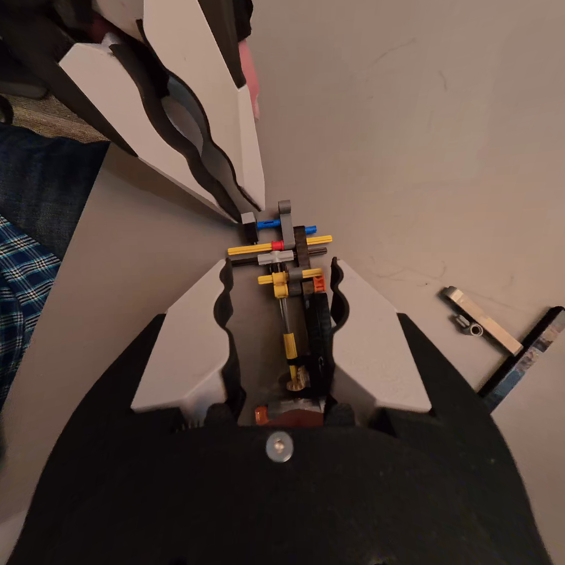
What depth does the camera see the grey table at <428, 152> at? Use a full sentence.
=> From the viewpoint of this photo, the grey table at <428, 152> is 169 mm away.
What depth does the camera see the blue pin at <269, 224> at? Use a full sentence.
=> From the viewpoint of this photo, the blue pin at <269, 224> is 163 mm away.
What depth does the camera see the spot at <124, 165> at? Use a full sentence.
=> From the viewpoint of this photo, the spot at <124, 165> is 184 mm away.
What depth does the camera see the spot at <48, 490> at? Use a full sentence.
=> From the viewpoint of this photo, the spot at <48, 490> is 46 mm away.
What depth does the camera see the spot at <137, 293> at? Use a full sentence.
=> From the viewpoint of this photo, the spot at <137, 293> is 174 mm away.
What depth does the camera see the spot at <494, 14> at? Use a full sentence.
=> From the viewpoint of this photo, the spot at <494, 14> is 176 mm away.
